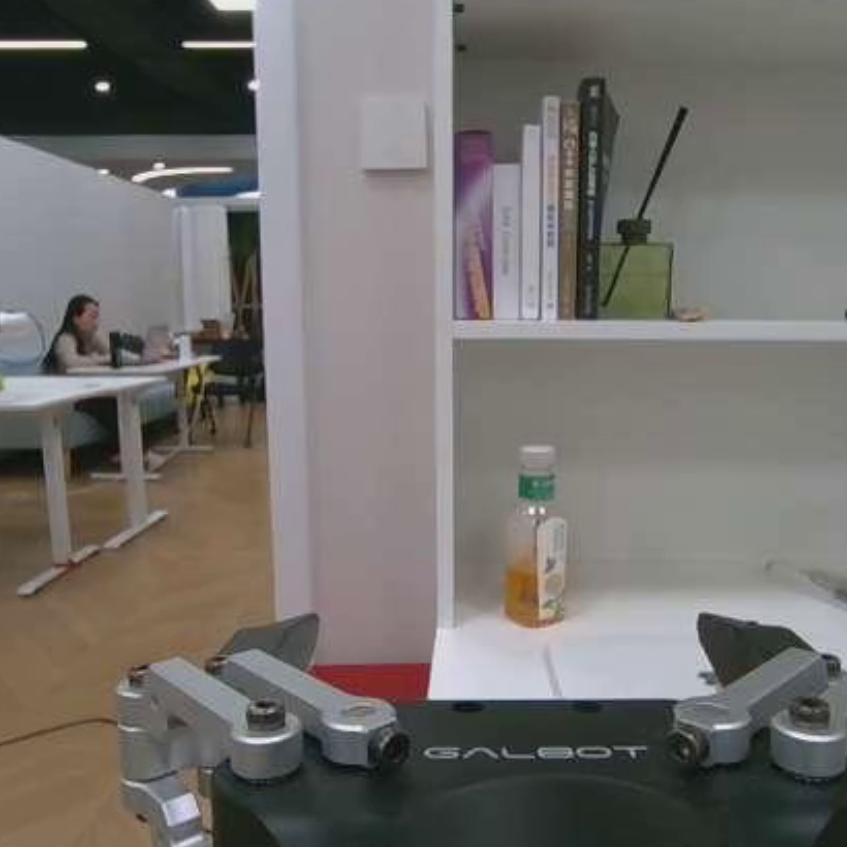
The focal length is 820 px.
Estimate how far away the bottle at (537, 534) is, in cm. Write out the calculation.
Actual span ~ 20.6 cm
Opposite edges: (534, 627), (540, 445)
Apparent span = sqrt((540 - 534)**2 + (627 - 445)**2) = 182 px
Distance = focal length * actual span / apparent span = 820 * 20.6 / 182 = 92.8 cm
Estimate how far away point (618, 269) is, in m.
0.959
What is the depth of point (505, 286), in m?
0.908
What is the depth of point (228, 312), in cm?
545.0
